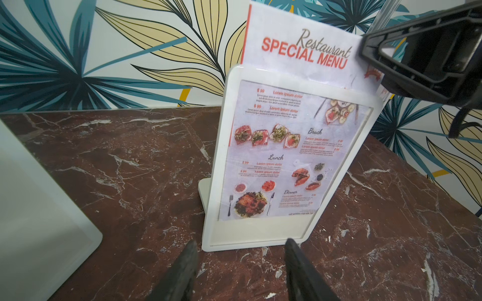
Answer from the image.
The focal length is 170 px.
**Question:** Distance, please: fingertips to the white rack at (258, 229). Roughly is fine. Write numbers in words.
**Answer:** One hundred forty-seven millimetres

